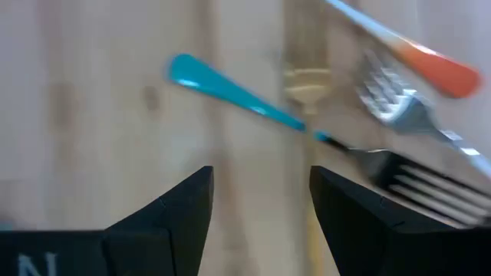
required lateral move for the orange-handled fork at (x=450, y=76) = Right.
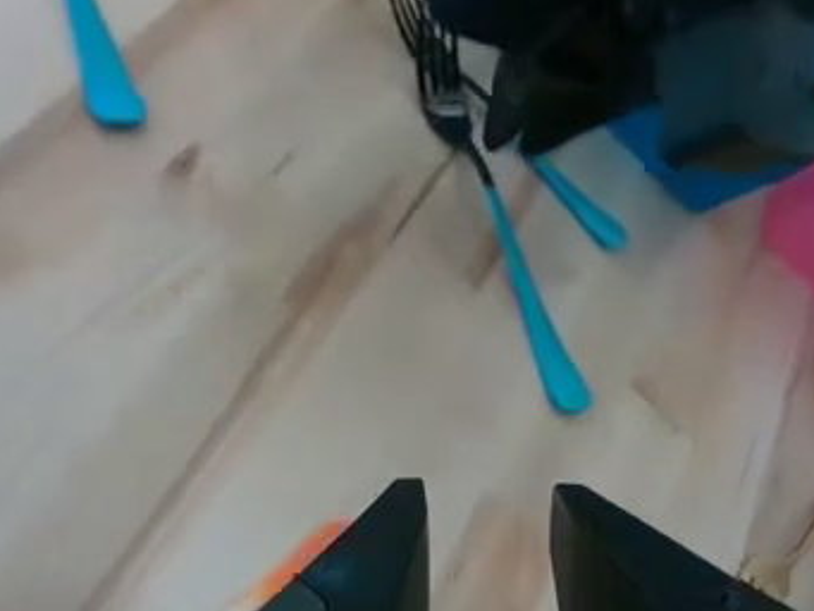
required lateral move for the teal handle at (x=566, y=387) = Right.
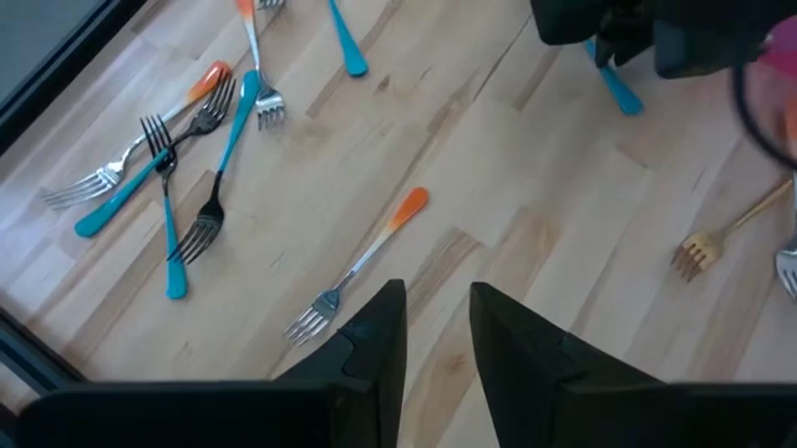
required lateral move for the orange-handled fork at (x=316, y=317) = Left.
